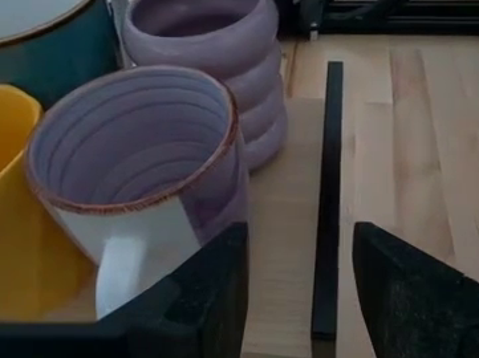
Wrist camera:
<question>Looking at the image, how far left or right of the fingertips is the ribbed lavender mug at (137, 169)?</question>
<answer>79 millimetres to the left</answer>
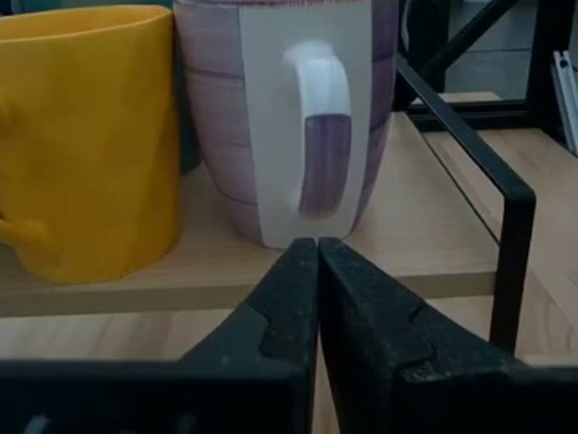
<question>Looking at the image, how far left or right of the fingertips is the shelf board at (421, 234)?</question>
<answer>54 millimetres to the right</answer>
